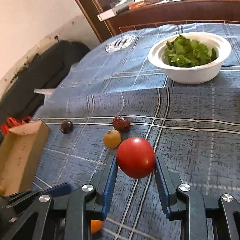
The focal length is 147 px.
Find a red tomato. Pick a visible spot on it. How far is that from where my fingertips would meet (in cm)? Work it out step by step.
Where the fingertips would meet: pixel (135, 162), depth: about 12.9 cm
Red tomato: pixel (136, 158), depth: about 10.6 cm
Forward = object depth - fingertip depth = 10.6 - 12.9 = -2.3 cm
Right of the fingertips: about 0.0 cm
Down from the fingertips: about -1.1 cm
Total distance = sqrt(forward^2 + right^2 + down^2) = sqrt((-2.3)^2 + 0.0^2 + (-1.1)^2) = 2.5 cm
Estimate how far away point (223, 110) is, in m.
0.178
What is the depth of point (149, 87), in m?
0.274
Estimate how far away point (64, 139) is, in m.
0.278
